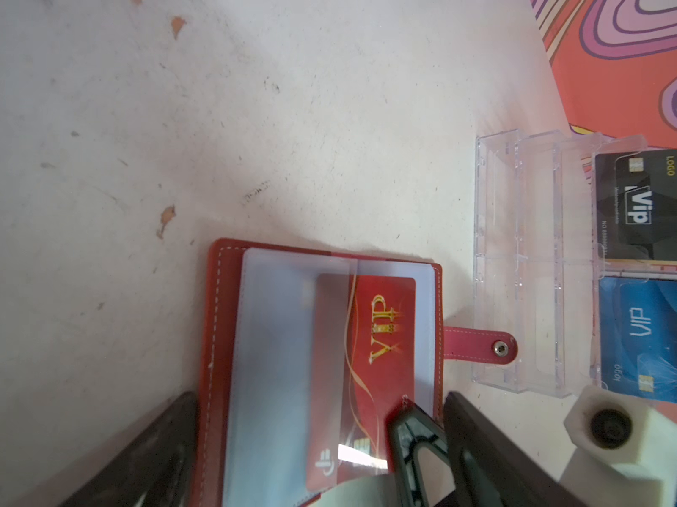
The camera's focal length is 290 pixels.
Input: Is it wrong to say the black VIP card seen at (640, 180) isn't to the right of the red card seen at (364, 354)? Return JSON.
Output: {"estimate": "yes"}
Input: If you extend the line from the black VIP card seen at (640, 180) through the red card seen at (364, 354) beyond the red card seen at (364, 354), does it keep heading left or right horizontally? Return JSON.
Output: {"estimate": "left"}
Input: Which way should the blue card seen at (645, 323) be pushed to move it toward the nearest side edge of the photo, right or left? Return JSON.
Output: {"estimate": "right"}
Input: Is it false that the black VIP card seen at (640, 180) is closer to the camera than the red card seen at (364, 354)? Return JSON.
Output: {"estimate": "yes"}
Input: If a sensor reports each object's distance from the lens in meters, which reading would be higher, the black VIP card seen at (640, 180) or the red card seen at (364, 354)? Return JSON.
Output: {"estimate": "the black VIP card"}
